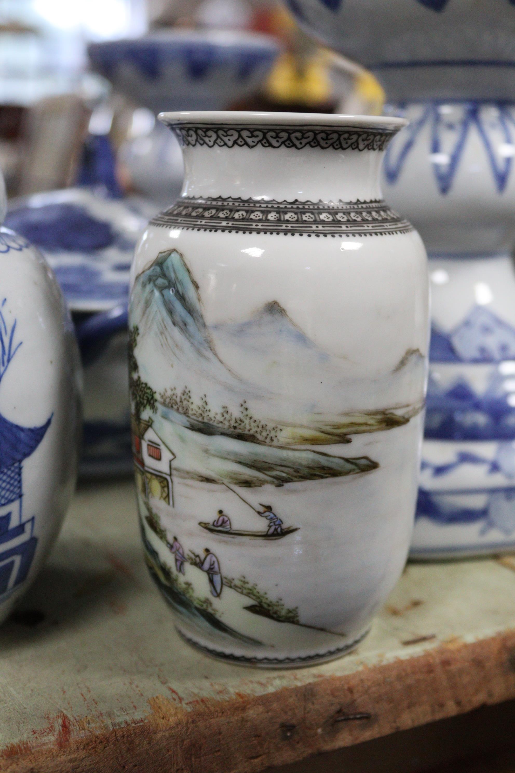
Lengthwise, the white porcelain vase seen at (279,386) comes in at around 9 inches.
The width across the white porcelain vase seen at (279,386) works out to 5 inches.
The scene depth at the white porcelain vase seen at (279,386) is 20 inches.
